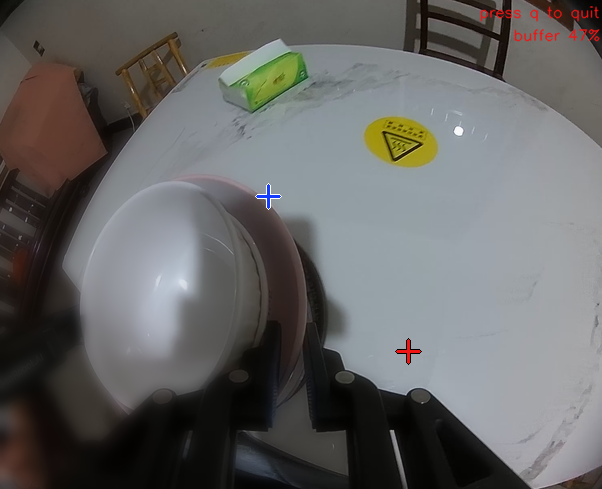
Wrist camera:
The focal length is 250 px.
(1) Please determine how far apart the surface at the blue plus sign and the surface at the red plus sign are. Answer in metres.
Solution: 0.226 m.
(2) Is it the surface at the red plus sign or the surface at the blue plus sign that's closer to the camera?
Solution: The surface at the red plus sign.
